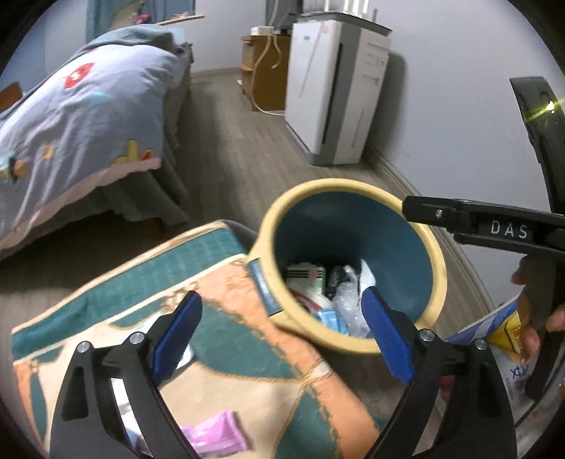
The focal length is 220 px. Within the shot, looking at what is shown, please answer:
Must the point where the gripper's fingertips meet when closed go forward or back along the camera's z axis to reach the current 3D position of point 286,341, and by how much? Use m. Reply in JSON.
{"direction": "forward", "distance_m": 0.073}

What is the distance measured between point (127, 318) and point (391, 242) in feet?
1.362

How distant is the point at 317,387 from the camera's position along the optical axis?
173 millimetres

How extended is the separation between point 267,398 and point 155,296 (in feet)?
0.559

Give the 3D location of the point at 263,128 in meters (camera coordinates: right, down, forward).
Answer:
(-0.097, -0.530, 1.010)

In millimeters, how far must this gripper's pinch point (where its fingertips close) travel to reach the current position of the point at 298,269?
274

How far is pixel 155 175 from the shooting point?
16.48 inches

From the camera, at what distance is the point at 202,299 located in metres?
0.226

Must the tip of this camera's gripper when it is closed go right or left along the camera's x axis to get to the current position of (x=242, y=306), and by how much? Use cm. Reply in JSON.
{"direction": "left", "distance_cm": 4.4}

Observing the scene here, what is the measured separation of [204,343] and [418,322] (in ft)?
0.768

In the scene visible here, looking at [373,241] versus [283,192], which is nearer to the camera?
[373,241]

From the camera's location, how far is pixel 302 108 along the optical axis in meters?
0.769

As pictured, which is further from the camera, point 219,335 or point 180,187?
point 180,187

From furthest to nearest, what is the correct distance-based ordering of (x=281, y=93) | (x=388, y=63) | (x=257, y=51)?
(x=281, y=93) → (x=257, y=51) → (x=388, y=63)

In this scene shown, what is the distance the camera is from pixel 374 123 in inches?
30.35

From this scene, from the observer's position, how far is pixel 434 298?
215 millimetres

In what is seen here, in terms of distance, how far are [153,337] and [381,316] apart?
0.098 m

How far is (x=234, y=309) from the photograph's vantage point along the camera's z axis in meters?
0.221

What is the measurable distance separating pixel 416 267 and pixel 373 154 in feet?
2.234

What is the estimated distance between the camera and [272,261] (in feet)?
0.754

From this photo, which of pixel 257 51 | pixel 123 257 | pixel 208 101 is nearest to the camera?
pixel 123 257

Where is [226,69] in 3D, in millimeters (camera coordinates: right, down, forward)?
(-713, -2064, 2098)

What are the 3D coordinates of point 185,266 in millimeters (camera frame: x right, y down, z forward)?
(-120, 41, 248)

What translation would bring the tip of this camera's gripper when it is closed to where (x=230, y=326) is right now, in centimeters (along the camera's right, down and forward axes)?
(-5.5, 6.3, 7.9)

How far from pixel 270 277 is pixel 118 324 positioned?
19.9 cm

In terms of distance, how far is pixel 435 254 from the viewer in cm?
25.5

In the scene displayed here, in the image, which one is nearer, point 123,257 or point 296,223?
point 296,223
